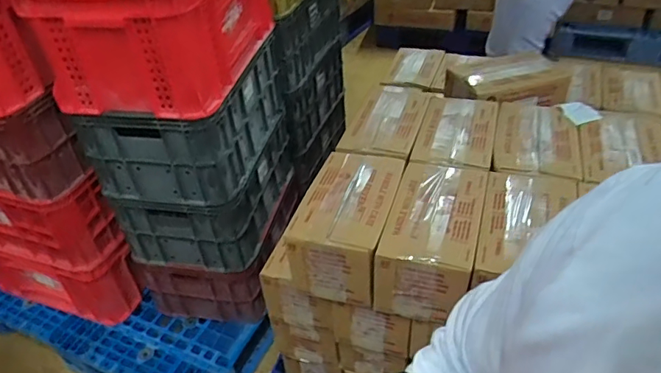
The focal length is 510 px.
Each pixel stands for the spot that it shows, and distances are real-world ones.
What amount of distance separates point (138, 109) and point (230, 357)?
74.5 centimetres

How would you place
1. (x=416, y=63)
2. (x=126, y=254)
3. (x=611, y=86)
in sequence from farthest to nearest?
(x=416, y=63)
(x=611, y=86)
(x=126, y=254)

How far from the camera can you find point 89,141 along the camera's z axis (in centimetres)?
111.9

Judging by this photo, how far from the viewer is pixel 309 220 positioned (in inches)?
36.62

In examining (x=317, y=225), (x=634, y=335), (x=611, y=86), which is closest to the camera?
(x=634, y=335)

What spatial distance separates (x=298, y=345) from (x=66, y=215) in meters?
0.656

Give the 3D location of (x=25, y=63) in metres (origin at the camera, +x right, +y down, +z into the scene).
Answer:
(-0.628, -0.254, 1.051)

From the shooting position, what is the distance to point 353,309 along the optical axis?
1.023 metres

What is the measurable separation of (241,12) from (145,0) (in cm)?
31.2

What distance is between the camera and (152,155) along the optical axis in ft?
3.659

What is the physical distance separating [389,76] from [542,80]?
21.69 inches

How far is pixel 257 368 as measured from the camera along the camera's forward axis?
5.046 ft

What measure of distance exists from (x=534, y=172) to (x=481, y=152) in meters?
0.123

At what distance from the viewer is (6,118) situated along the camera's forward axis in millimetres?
1079

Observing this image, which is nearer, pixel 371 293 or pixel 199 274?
pixel 371 293

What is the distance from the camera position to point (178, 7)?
34.27 inches

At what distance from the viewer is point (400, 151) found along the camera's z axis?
1107 millimetres

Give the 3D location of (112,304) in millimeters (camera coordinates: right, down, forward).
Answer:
(-624, 339, 1464)

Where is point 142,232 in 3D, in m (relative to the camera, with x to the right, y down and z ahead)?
(-0.475, 0.116, 1.290)

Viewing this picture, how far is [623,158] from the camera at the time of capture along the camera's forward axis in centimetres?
102.3

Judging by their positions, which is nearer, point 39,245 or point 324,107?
point 39,245

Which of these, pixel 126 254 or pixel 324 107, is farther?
pixel 324 107

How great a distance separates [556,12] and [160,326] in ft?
6.032
